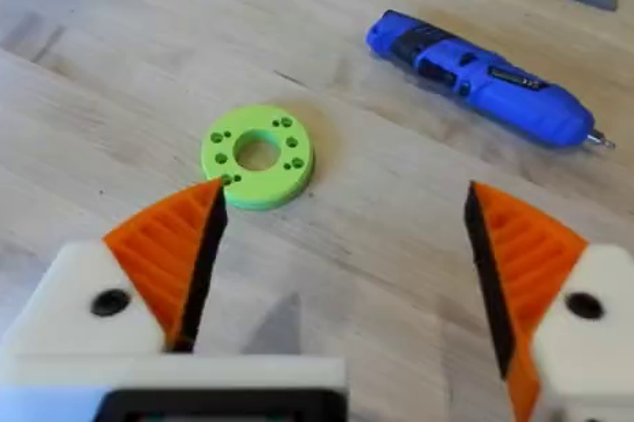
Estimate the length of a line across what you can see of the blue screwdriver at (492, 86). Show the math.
Actual size: about 4.7 cm
Opposite edges: (479, 111), (506, 60)
Apparent size = sqrt((506 - 479)^2 + (111 - 60)^2) = 58 px
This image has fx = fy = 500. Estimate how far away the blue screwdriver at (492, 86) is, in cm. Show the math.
Depth = focal length * actual size / apparent size = 500 * 4.7 / 58 = 40.5 cm
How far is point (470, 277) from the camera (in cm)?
38.4
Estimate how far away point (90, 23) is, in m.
0.465
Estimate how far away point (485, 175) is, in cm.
42.1
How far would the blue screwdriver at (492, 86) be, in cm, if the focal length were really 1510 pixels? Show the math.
Depth = focal length * actual size / apparent size = 1510 * 4.7 / 58 = 122.4 cm
